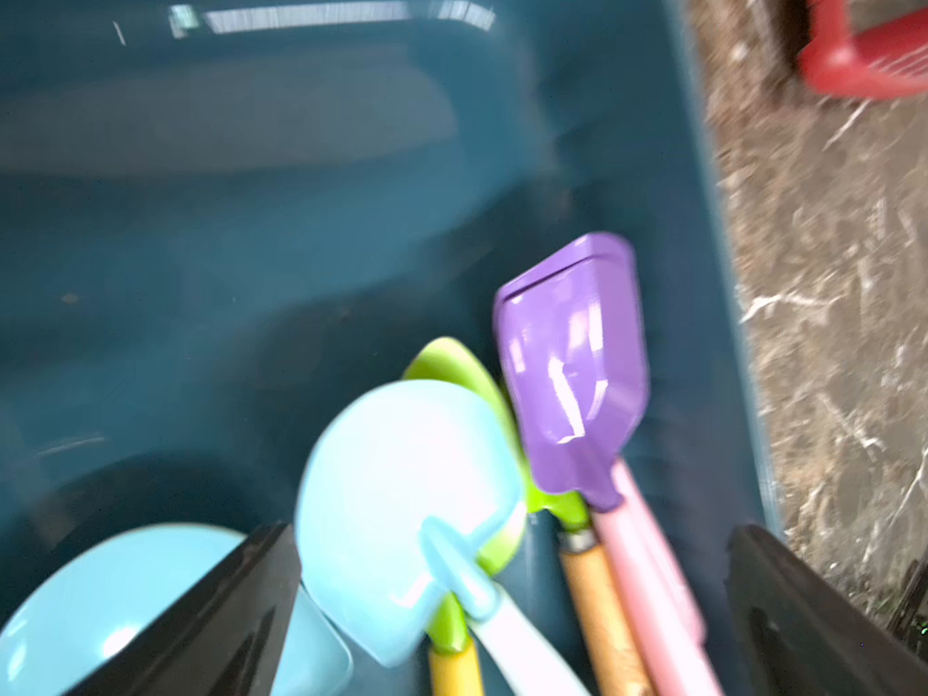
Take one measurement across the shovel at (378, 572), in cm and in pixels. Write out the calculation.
Physical size ≈ 6.0 cm
Edge pixels: (310, 594), (493, 537)
Size in pixels = √((493 − 310)² + (594 − 537)²) = 192 px
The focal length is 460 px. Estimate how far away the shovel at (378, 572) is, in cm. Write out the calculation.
Depth = focal length × physical size / size in pixels = 460 × 6.0 / 192 = 14.4 cm
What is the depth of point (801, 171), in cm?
35.6
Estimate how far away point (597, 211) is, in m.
0.20
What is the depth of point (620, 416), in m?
0.20
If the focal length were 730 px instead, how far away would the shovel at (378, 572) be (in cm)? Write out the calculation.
Depth = focal length × physical size / size in pixels = 730 × 6.0 / 192 = 22.8 cm
